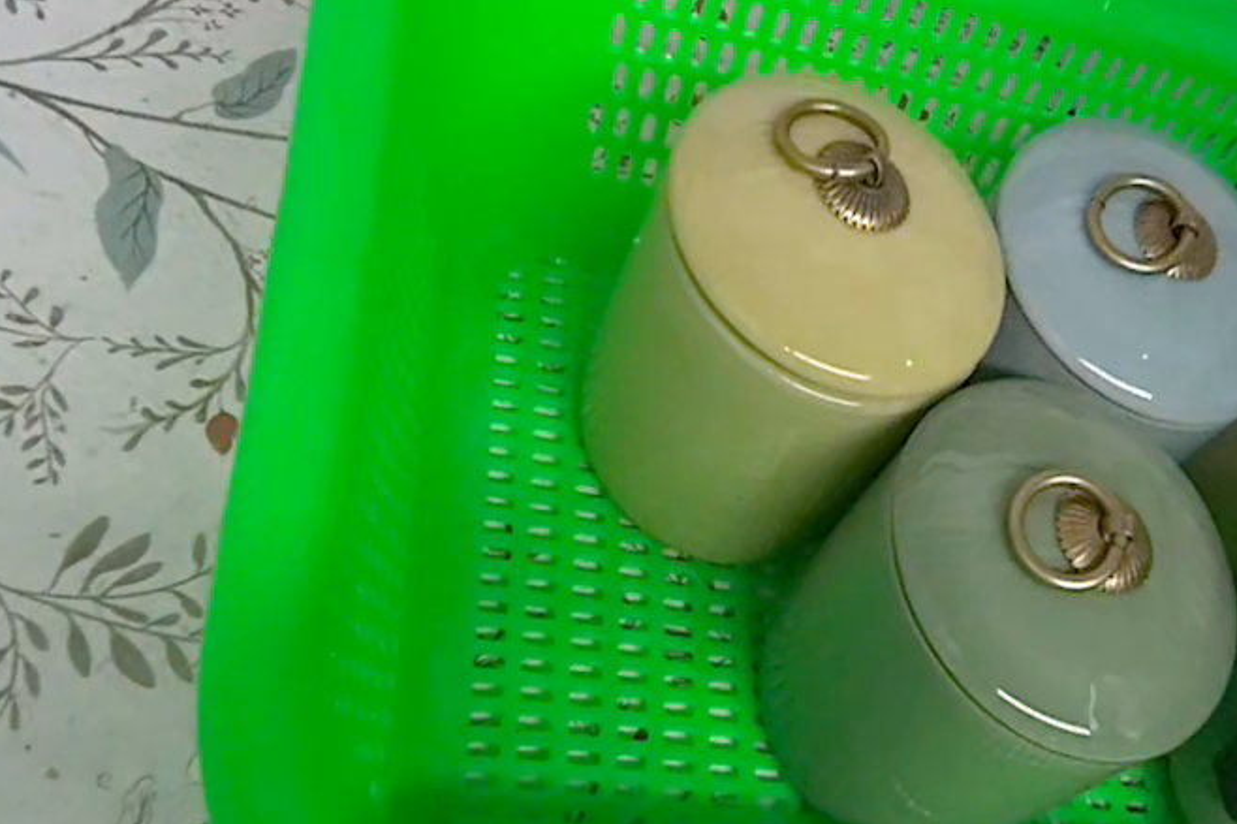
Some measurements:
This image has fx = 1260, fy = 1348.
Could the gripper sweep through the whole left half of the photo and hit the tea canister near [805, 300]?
No
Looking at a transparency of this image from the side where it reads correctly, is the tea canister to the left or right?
Right
